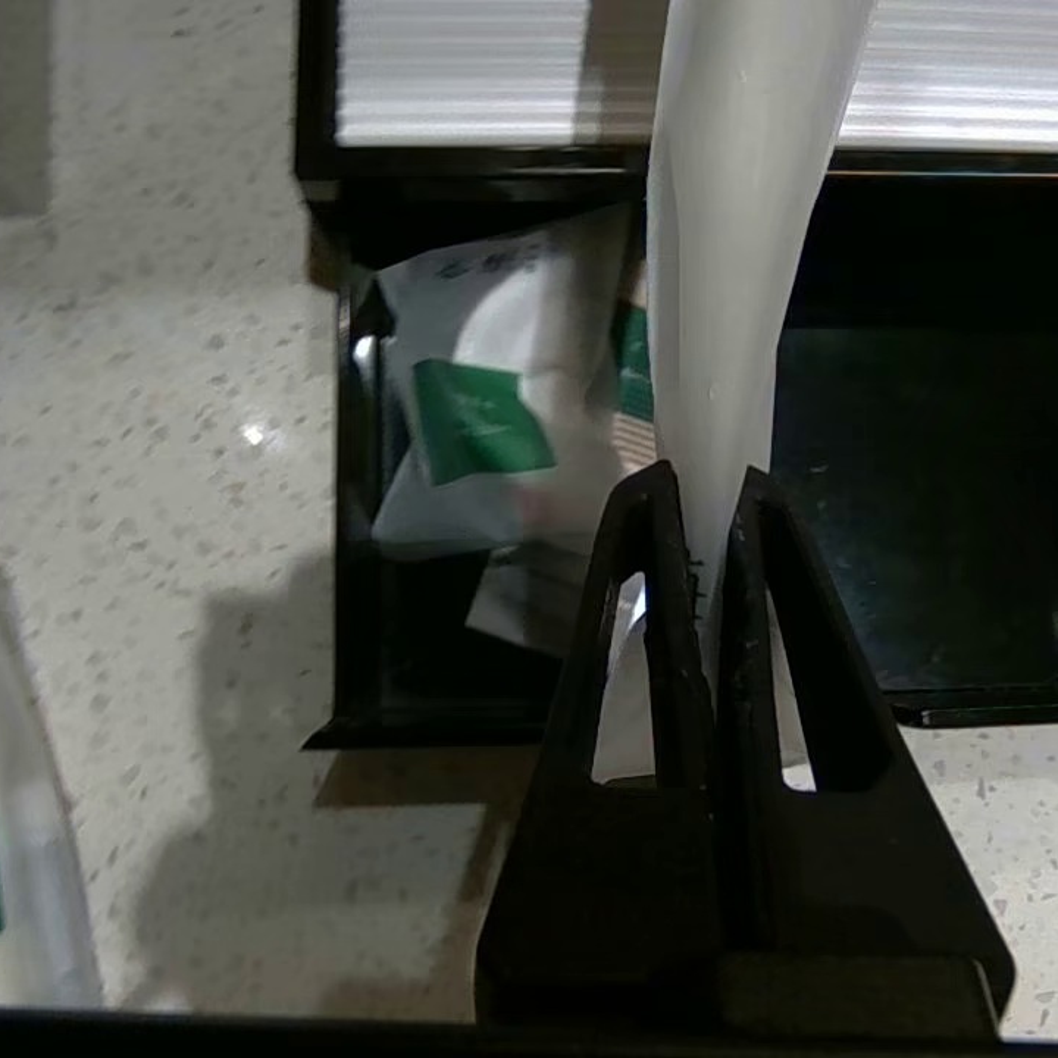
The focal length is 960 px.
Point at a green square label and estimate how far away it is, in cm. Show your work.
Pixel: (482, 435)
Edges: (474, 367), (491, 473)
Size in the image = √((491 − 474)² + (473 − 367)²) = 107 px
True size ≈ 2.5 cm
Distance from the camera = focal length × true size / size in the image = 960 × 2.5 / 107 = 22.4 cm
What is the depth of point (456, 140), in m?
0.204
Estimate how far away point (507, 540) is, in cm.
22.6
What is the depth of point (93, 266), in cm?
25.9
